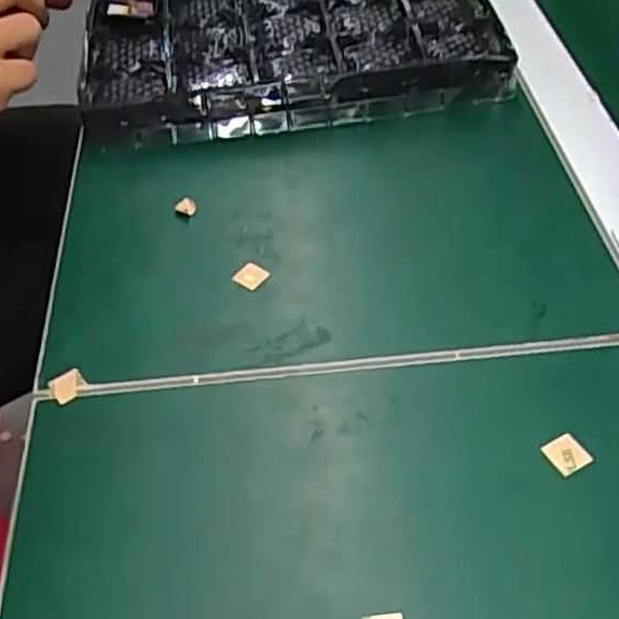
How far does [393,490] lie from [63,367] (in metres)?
0.17

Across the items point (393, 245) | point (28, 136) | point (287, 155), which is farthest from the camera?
point (28, 136)

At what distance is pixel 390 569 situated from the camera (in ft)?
0.96

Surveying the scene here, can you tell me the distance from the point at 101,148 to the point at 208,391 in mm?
207

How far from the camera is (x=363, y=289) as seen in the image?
0.38 meters

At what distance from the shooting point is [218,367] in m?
0.35

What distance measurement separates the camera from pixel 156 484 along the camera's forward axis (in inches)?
12.44

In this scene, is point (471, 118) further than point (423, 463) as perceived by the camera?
Yes

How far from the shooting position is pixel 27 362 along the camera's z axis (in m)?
0.62

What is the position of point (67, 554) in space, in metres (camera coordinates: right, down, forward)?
(-0.097, 0.099, 0.294)

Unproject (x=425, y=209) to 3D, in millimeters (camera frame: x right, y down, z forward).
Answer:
(65, -56, 412)

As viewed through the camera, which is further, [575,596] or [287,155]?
[287,155]

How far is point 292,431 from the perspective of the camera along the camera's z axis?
330mm

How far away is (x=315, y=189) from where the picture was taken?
1.405 feet

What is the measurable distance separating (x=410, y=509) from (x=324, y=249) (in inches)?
5.97

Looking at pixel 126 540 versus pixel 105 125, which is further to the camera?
pixel 105 125

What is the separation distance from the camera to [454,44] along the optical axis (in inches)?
19.53

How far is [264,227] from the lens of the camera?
0.41 meters

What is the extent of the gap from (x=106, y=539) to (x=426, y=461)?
0.14 meters

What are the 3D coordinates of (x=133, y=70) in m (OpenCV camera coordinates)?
(-0.122, -0.165, 0.495)

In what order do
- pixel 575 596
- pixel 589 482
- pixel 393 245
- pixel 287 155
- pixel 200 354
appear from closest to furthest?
pixel 575 596 → pixel 589 482 → pixel 200 354 → pixel 393 245 → pixel 287 155

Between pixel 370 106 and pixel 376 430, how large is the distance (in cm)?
23.1

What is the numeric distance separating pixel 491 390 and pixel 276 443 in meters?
0.10
